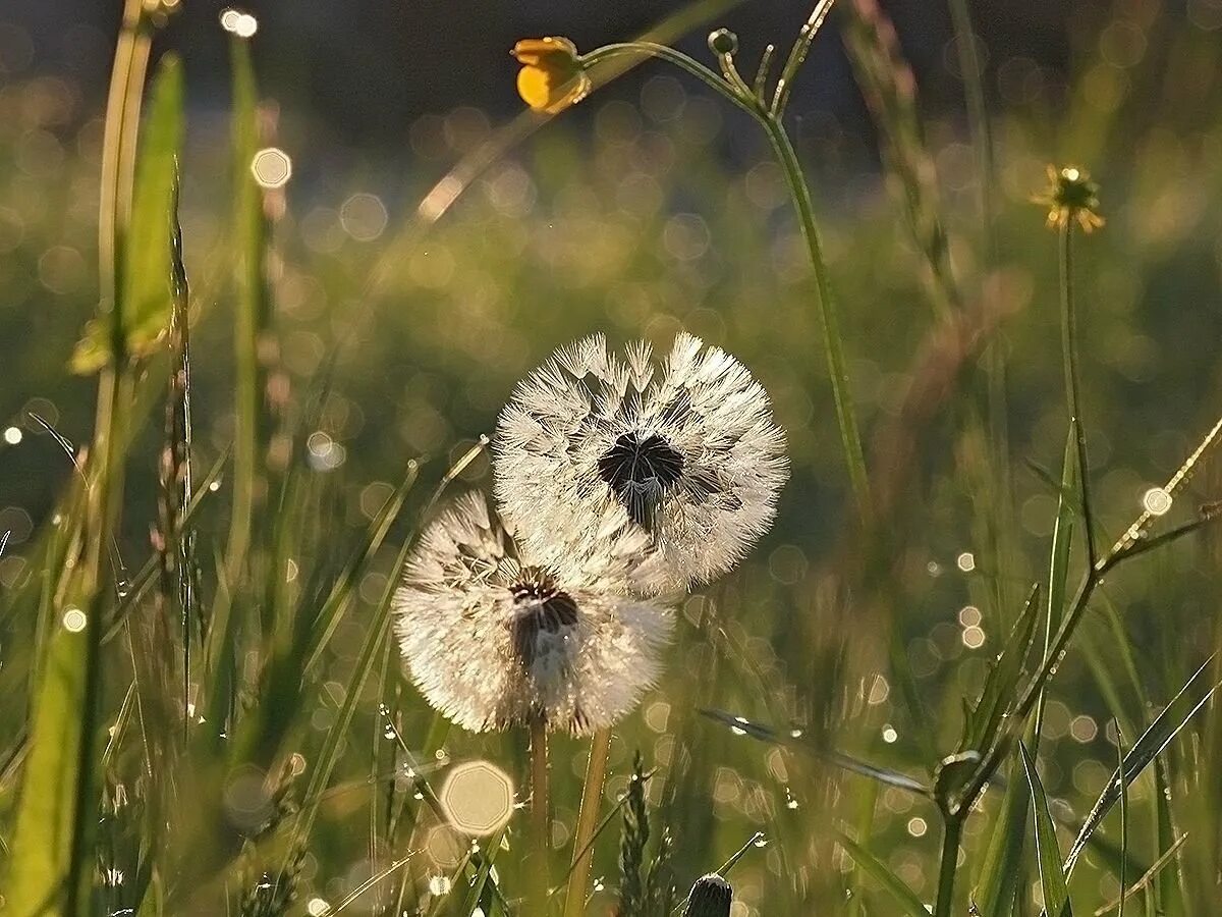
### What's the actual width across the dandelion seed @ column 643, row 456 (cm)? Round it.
5 cm.

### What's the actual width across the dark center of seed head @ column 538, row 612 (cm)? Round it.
1 cm.

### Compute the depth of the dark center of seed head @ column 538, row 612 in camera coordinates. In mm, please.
434 mm.

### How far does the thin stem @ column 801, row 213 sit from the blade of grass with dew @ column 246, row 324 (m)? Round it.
0.09 m.

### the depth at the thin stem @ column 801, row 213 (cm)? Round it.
43 cm.

